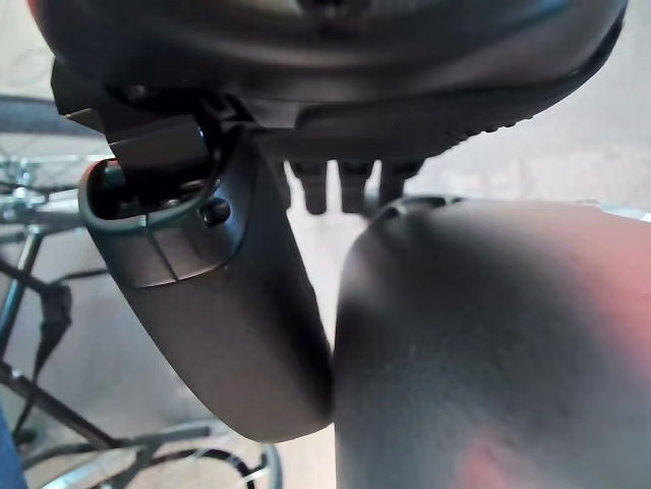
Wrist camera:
**Is the spot at (617, 247) more than 1.2 inches from where the picture was taken?
(A) Yes (B) No**
A

**How far are the spot at (617, 247) and the spot at (549, 249) from each other?**
0.5 inches.

**Between the spot at (214, 401) and the spot at (290, 248), how far is it?
(A) 0.9 inches (B) 3.7 inches (C) 1.8 inches**
C

**The spot at (517, 278) — depth?
(A) 2.4 inches (B) 1.4 inches (C) 0.8 inches**
A

**Estimate the camera's range to the spot at (245, 425).
(A) 3.4 inches (B) 6.6 inches (C) 0.9 inches (D) 1.8 inches**
A

**Report the depth value at the spot at (223, 330).
(A) 2.7 inches (B) 5.5 inches**
A

**What's the camera depth reading for the spot at (214, 401)?
(A) 0.8 inches (B) 3.2 inches (C) 0.4 inches (D) 1.6 inches**
B

